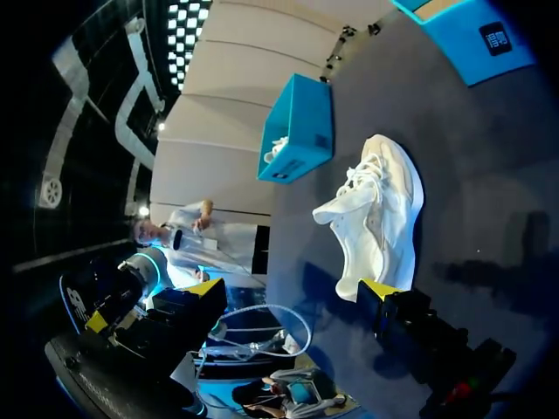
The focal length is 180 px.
**Question:** what depth is the surface at [194, 115] at
**Answer:** about 1.7 m

**Question:** How far back from the lens is the surface at [231, 223]?
**Answer:** about 1.3 m

**Question:** Estimate, in the real 3D scene, the distance from the surface at [421, 153] to the surface at [171, 85].
**Answer:** about 7.0 m

**Question:** What's the depth of the surface at [294, 362] in this frame?
**Answer:** about 2.3 m

**Question:** Find the depth of the surface at [187, 105].
**Answer:** about 1.7 m

**Question:** What's the camera's distance to the surface at [171, 85]?
**Answer:** about 4.0 m

**Question:** From the camera's viewpoint, is the surface at [421, 153] closer in than the surface at [258, 213]?
**Answer:** yes

**Question:** If you stretched a string from the surface at [258, 213] straight to the surface at [294, 362], how long would it be?
**Answer:** about 2.4 m

